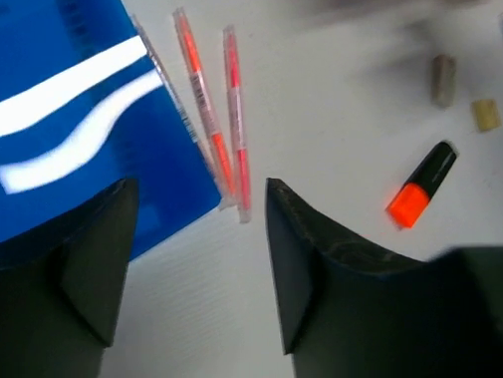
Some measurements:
In the pointing direction, the distance still to close between the jaws and the blue folder is 0.132 meters.
In the pointing direction, the distance still to close between the jaws and the marker at 233,76 is 0.153 meters.
